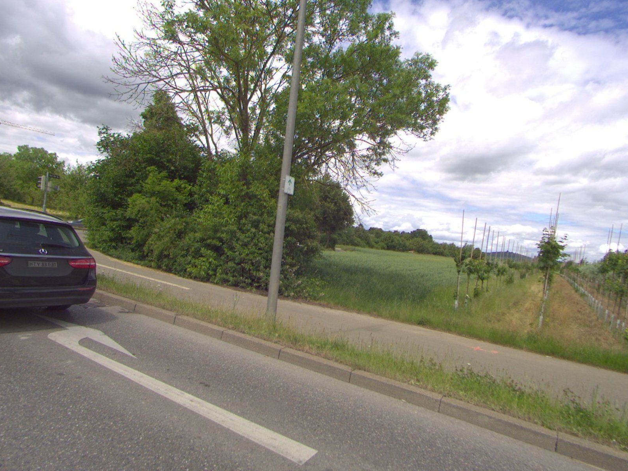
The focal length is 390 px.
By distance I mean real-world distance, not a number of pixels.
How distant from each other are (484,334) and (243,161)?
9600 mm

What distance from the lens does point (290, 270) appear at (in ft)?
43.8

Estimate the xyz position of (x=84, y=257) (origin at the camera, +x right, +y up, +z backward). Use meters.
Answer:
(-3.02, -0.28, -5.03)

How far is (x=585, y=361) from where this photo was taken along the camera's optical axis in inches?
371

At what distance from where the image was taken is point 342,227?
216 feet

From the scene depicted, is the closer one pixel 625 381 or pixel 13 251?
pixel 13 251

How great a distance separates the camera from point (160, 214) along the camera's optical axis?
14.9m

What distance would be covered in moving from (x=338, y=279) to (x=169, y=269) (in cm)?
752

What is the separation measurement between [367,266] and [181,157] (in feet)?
52.2

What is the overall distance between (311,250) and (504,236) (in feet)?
47.6

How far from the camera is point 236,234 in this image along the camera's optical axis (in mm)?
13297

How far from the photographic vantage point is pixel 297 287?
42.8 ft

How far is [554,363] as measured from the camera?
8.89 m

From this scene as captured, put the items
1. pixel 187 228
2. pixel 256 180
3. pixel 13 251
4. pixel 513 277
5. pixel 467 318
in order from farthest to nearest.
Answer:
pixel 513 277, pixel 256 180, pixel 187 228, pixel 467 318, pixel 13 251

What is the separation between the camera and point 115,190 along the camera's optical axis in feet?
54.1

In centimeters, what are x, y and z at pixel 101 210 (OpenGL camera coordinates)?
(-941, 104, -1696)

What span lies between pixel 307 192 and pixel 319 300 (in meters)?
4.34

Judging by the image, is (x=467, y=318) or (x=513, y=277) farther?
(x=513, y=277)

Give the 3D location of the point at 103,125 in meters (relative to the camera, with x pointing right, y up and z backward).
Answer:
(-9.76, 4.89, -17.80)

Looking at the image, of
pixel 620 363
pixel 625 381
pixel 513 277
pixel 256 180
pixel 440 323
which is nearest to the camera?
pixel 625 381

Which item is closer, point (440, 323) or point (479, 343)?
point (479, 343)

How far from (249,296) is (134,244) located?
6908mm

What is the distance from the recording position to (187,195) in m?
17.4
